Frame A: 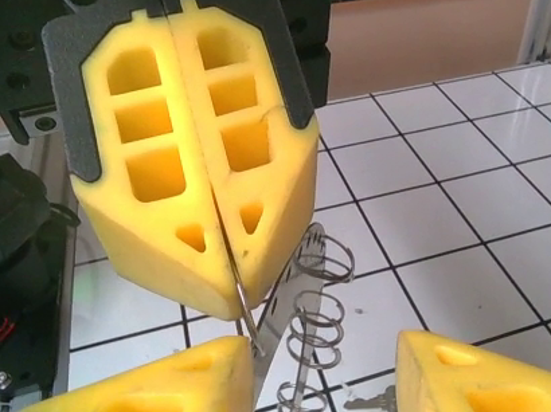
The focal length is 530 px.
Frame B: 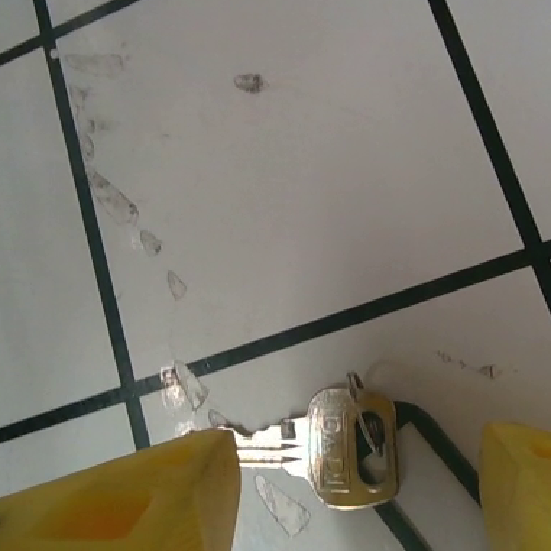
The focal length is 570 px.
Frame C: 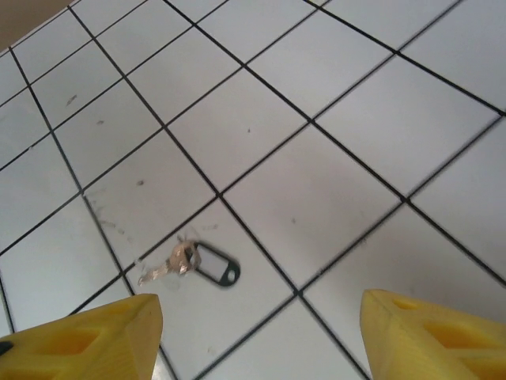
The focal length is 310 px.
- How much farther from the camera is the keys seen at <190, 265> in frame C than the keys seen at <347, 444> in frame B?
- 11.5 cm
